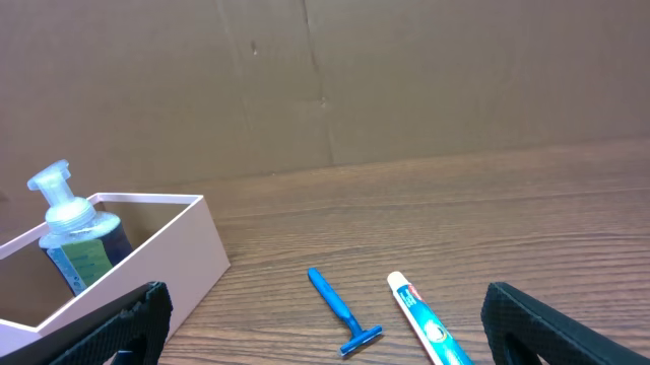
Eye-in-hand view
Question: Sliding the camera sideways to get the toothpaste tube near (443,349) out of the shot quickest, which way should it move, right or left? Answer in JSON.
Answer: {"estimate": "left"}

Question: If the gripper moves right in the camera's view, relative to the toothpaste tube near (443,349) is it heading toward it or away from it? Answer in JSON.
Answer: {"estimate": "toward it"}

